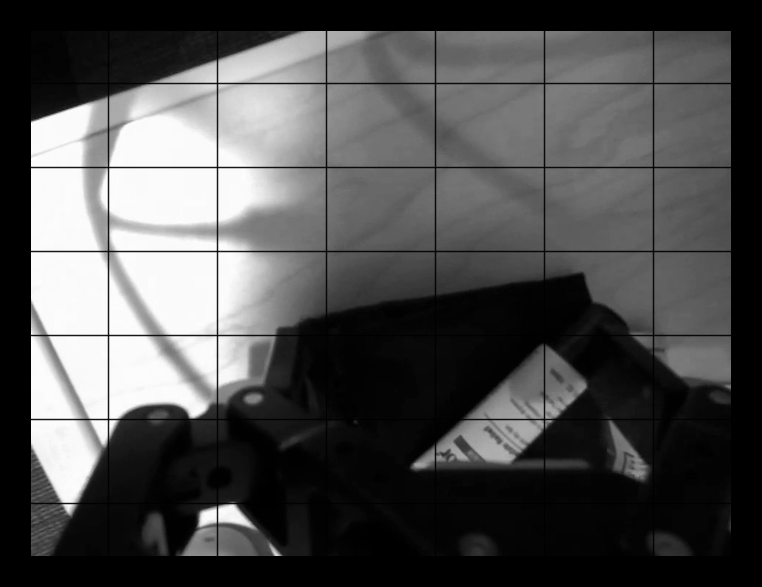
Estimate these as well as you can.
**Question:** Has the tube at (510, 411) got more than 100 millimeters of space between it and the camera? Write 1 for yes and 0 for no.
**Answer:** 1

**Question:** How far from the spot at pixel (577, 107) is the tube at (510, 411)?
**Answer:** 101 millimeters

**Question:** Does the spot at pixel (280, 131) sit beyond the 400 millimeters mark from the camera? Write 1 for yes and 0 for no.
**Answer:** 0

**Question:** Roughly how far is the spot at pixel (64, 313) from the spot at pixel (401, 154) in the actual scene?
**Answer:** 120 millimeters

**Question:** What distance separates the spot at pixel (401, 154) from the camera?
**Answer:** 174 millimeters

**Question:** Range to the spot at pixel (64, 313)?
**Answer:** 166 millimeters

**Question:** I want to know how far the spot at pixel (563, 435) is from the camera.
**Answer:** 183 millimeters

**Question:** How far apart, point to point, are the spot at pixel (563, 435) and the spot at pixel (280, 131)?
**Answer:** 136 millimeters

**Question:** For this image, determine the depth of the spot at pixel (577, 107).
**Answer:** 181 millimeters

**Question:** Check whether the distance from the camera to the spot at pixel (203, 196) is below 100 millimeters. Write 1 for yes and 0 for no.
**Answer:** 0

